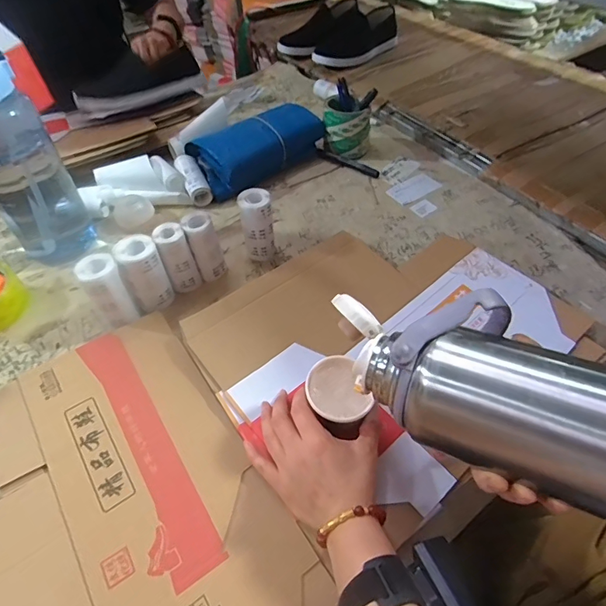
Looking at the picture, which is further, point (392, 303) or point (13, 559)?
point (392, 303)

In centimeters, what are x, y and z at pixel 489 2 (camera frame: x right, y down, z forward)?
(58.8, -95.1, 131.9)

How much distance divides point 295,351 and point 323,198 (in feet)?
1.09

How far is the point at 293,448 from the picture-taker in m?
0.40

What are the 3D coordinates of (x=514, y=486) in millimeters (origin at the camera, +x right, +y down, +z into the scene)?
(146, 126, 295)

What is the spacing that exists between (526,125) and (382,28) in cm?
53.9

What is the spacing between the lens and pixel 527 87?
1018mm

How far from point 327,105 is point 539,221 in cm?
42.9

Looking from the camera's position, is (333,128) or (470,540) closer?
(470,540)

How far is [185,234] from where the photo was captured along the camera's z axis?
1.778 ft

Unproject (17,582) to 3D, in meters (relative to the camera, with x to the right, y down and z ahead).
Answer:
(-0.253, 0.247, 0.372)

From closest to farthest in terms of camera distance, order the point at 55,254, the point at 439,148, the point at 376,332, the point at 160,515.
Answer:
the point at 376,332, the point at 160,515, the point at 55,254, the point at 439,148

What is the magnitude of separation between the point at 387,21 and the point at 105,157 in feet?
2.95

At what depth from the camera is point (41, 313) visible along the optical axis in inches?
23.19

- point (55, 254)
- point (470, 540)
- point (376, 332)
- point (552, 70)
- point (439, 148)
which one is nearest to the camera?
point (376, 332)

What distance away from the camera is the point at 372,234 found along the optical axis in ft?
2.21

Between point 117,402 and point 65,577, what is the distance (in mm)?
167

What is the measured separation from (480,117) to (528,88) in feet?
0.59

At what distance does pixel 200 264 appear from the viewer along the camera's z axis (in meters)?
0.58

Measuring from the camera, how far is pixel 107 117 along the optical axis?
98.2cm

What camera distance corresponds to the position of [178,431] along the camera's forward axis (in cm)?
45.9

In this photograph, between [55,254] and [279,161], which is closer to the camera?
[55,254]

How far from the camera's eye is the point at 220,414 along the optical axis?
0.47 metres
